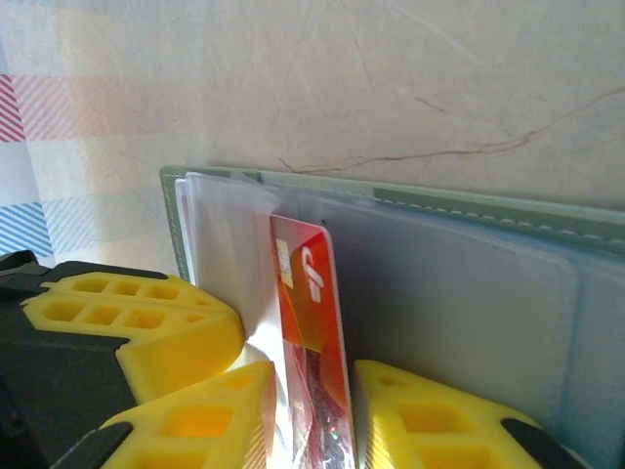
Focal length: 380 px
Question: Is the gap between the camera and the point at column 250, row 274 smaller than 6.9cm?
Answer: no

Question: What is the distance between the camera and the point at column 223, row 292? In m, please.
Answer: 0.139m

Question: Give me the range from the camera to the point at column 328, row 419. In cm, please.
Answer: 9.0cm

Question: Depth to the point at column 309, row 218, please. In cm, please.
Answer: 10.3cm

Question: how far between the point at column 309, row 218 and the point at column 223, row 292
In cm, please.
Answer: 5.4cm

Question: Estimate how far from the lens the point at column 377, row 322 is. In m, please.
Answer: 0.093m

